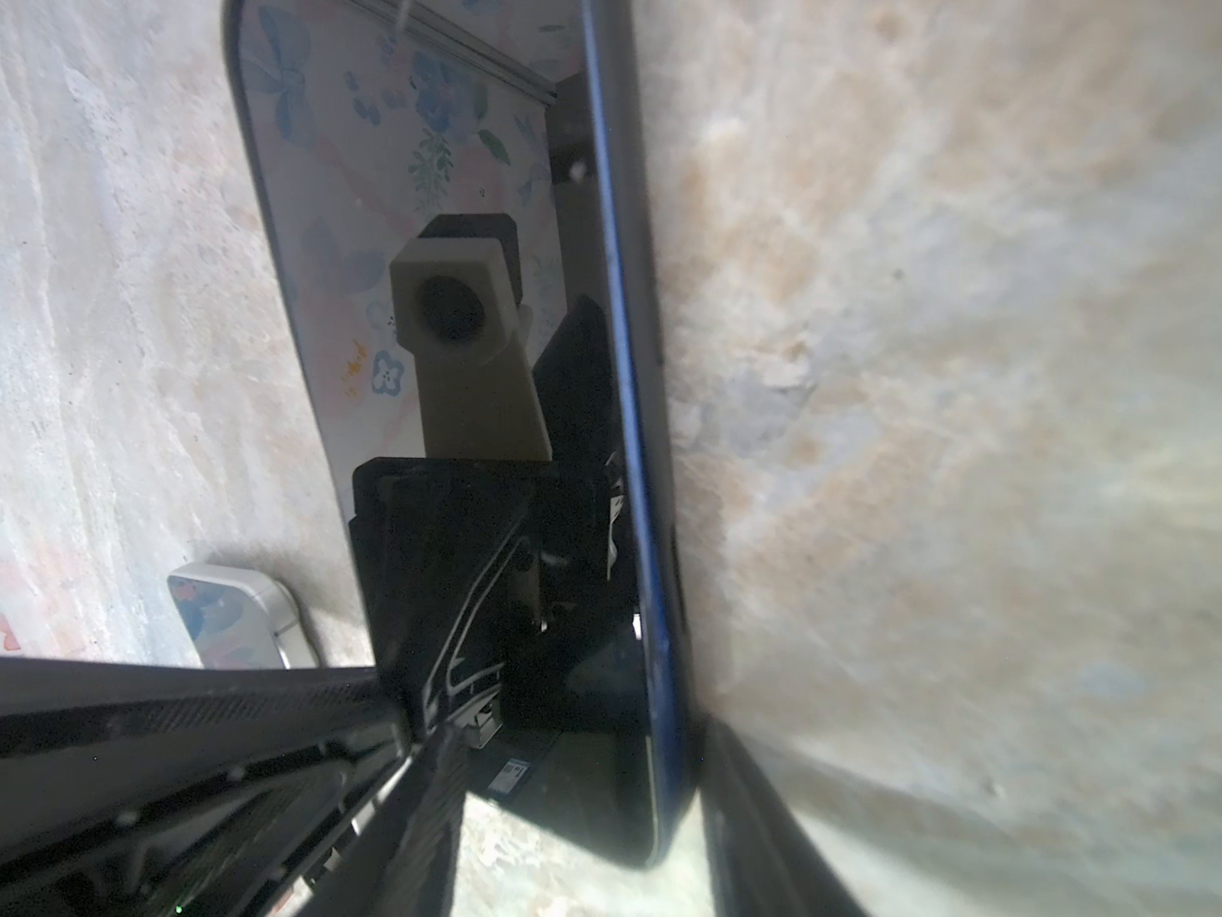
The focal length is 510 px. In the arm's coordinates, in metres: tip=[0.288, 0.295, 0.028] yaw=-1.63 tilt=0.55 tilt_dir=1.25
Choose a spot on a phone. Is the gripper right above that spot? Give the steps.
Phone: pixel (408, 128)
Where the gripper would land: (577, 751)
Gap right in the picture: about -0.034 m
Gap up in the picture: about 0.099 m
Picture right, in the arm's axes = (cos(yaw), sin(yaw)) = (cos(-1.63), sin(-1.63)) = (-0.059, -0.998)
Picture up, in the arm's axes = (-sin(yaw), cos(yaw)) = (0.998, -0.059)
Move = gap right * picture right + gap up * picture up = -0.034 * (-0.059, -0.998) + 0.099 * (0.998, -0.059) = (0.101, 0.028) m
New position = tip + move = (0.288, 0.295) + (0.101, 0.028) = (0.389, 0.323) m
Length of the move = sqrt(0.101^2 + 0.028^2) = 0.105 m
Lined up (within 0.02 m)? 0.105 >= 0.02, so no
